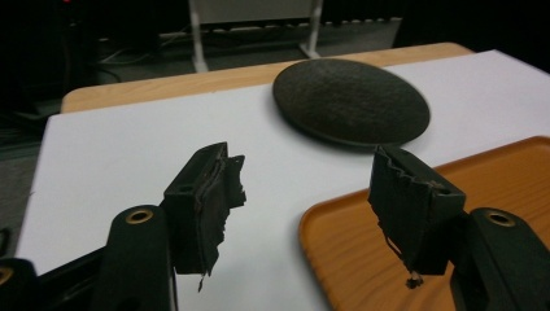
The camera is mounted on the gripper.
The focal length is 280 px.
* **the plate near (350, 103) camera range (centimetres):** 38.7
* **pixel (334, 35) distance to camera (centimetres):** 213.7
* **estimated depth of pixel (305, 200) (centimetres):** 27.7
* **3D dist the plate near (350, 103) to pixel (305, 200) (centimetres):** 17.7
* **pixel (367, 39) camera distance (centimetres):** 213.0
